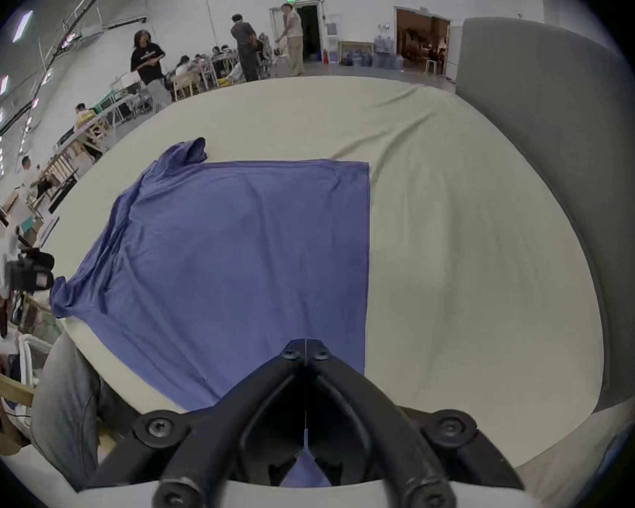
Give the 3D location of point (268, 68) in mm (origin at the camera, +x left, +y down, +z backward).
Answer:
(1049, -4246, -3483)

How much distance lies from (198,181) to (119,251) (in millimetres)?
203

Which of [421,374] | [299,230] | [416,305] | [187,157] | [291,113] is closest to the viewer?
[421,374]

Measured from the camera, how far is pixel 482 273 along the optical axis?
0.717 feet

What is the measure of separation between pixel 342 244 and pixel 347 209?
6.2cm

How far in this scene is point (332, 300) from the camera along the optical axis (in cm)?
21.4

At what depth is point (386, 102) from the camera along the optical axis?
573mm

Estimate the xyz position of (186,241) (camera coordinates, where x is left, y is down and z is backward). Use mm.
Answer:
(191, -18, -267)

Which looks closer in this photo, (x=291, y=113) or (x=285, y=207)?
(x=285, y=207)

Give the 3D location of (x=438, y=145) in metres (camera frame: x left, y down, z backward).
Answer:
(-0.286, -0.249, -0.395)

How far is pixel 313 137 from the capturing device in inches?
16.53

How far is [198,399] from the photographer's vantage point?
6.16 inches

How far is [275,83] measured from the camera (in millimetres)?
876

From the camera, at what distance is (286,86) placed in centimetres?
78.9

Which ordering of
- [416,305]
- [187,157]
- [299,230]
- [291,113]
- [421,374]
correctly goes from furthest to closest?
1. [291,113]
2. [187,157]
3. [299,230]
4. [416,305]
5. [421,374]

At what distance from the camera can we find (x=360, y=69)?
12.417 ft

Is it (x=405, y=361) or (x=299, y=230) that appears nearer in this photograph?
(x=405, y=361)

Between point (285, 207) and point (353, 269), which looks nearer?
point (353, 269)

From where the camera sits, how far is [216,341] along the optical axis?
0.630 ft

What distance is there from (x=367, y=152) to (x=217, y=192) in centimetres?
28.9

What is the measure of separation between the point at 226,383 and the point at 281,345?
69mm

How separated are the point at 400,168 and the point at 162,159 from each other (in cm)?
52.4

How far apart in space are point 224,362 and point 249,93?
3.533 feet
